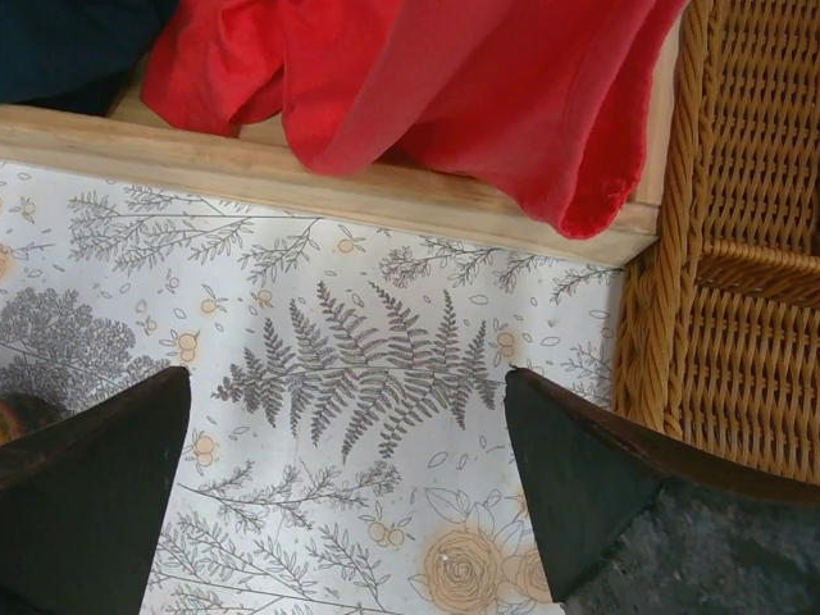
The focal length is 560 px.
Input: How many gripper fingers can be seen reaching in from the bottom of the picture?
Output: There are two gripper fingers.
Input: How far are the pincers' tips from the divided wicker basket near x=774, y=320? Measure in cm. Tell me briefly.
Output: From the end effector fingertips to the divided wicker basket near x=774, y=320 it is 27.1 centimeters.
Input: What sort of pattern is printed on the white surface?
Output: Ferns, leafy sprigs, berries and flowers
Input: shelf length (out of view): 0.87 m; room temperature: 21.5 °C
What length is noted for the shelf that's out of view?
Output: 0.87 m
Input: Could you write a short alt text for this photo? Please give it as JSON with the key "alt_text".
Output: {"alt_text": "Two dark gripper fingers over a white botanical-print surface, with red and dark blue fabric in a wooden tray and a brown wicker basket to the right."}
